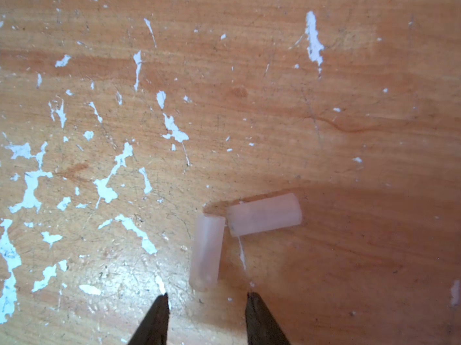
The width of the small translucent plastic cap is 0.7 inches.
The small translucent plastic cap seen at (206, 252) and the counter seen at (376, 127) are 4.4 inches apart.
The estimate for the length of the small translucent plastic cap is 1.6 inches.
